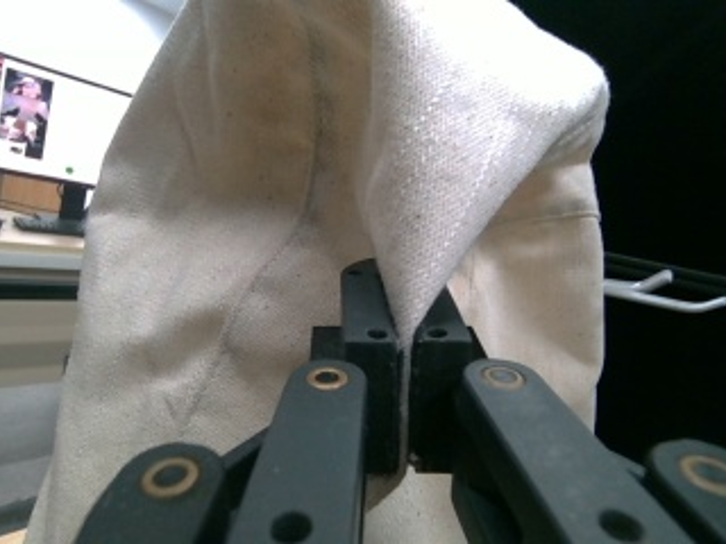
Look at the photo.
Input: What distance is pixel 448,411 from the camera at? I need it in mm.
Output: 85
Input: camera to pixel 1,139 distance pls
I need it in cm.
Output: 143.1
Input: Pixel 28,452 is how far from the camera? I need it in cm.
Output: 153.7
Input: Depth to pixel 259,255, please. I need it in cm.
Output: 15.0
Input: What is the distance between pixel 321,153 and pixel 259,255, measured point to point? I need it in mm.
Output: 39
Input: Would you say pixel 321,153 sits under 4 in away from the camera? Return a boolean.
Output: false
